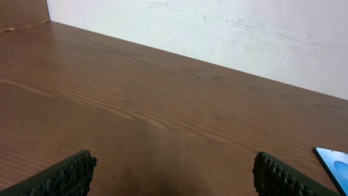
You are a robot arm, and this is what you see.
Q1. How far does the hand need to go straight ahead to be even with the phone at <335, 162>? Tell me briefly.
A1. Estimated 6.7in.

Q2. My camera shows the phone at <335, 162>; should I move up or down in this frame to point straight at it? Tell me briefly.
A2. Down, in the image.

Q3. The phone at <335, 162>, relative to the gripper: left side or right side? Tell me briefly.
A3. Pretty sure it's right.

